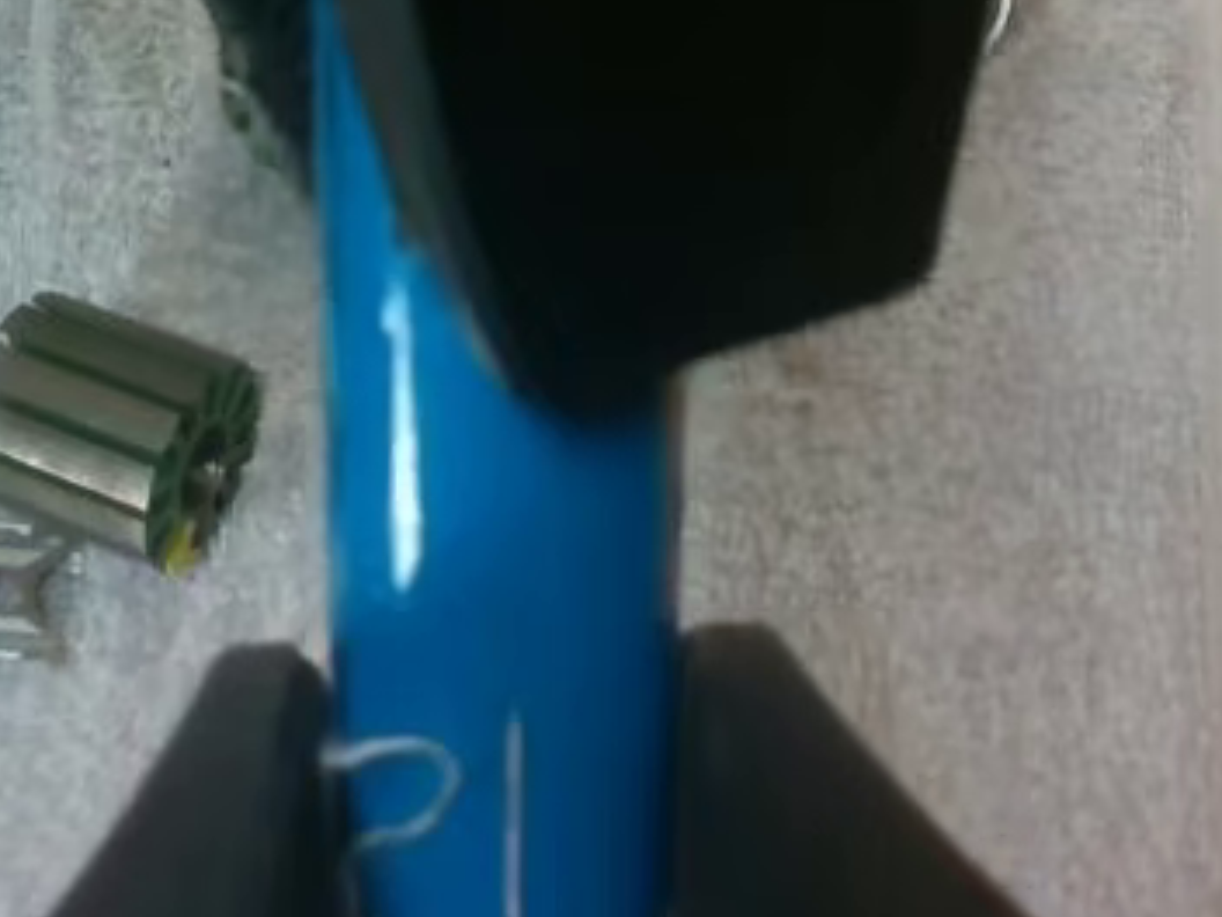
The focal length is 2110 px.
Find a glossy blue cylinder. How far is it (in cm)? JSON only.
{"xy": [505, 536], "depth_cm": 8.1}
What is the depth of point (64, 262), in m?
0.411
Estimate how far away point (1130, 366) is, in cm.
35.0
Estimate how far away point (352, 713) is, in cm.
8.7
